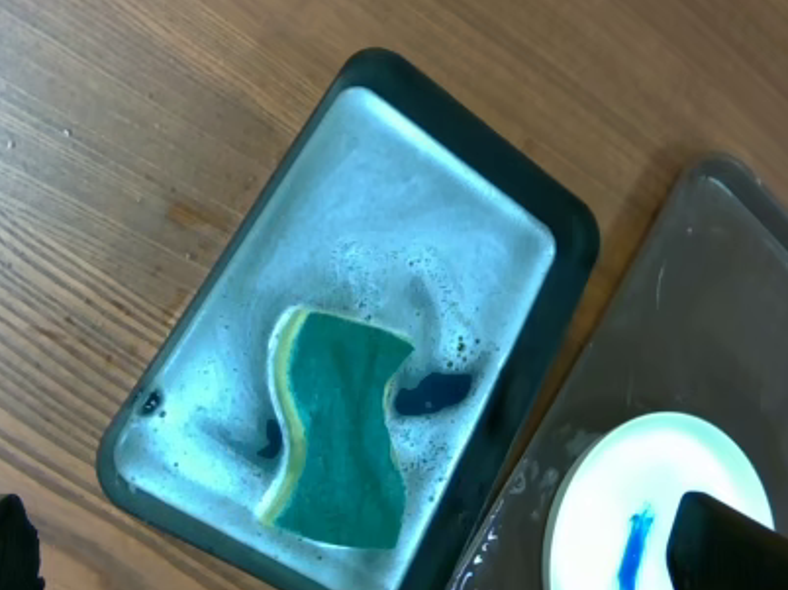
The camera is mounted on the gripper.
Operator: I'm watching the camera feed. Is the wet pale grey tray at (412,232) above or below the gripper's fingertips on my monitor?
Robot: Above
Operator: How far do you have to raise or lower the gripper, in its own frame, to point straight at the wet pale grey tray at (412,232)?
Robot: Down by 5.7 cm
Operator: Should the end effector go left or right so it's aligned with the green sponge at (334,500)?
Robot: Left
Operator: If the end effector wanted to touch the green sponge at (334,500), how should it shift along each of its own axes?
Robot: Left by 1.0 cm, down by 16.5 cm and forward by 18.1 cm
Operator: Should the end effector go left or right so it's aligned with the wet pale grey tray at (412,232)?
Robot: Right
